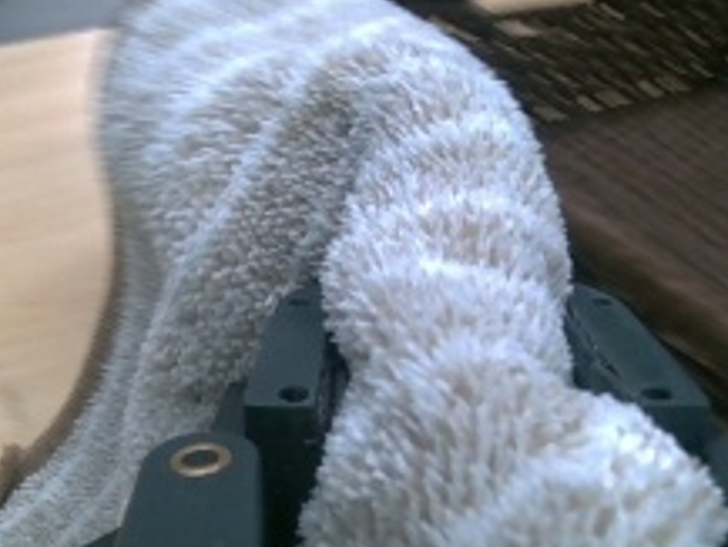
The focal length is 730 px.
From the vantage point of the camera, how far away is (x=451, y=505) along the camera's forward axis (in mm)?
66

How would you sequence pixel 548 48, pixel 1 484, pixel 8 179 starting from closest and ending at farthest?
pixel 1 484 < pixel 8 179 < pixel 548 48

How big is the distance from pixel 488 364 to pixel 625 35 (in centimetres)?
37.3

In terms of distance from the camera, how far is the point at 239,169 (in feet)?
0.391

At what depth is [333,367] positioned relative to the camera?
0.090 m

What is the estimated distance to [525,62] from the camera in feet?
1.186

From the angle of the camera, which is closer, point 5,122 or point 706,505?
point 706,505

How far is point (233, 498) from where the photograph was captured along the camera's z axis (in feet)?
0.219

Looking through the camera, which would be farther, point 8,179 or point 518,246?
point 8,179

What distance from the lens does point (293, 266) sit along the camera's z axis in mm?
114

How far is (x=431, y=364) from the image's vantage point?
7.7cm

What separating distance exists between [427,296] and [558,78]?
1.079ft

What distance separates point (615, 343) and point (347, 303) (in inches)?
1.33

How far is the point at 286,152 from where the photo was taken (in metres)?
0.117

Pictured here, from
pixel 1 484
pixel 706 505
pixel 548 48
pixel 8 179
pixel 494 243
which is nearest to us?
pixel 706 505

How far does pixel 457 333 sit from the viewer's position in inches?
3.16

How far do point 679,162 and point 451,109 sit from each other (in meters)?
0.313

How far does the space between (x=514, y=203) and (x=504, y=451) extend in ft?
0.125

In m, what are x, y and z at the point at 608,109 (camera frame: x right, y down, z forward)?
(0.139, -0.093, 0.416)

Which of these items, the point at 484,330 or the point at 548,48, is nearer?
the point at 484,330

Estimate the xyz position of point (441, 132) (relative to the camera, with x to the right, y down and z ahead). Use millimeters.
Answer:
(11, -20, 103)

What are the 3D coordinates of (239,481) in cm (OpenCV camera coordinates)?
(-1.2, 2.0, 6.9)

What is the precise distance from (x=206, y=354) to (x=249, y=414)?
0.039 meters
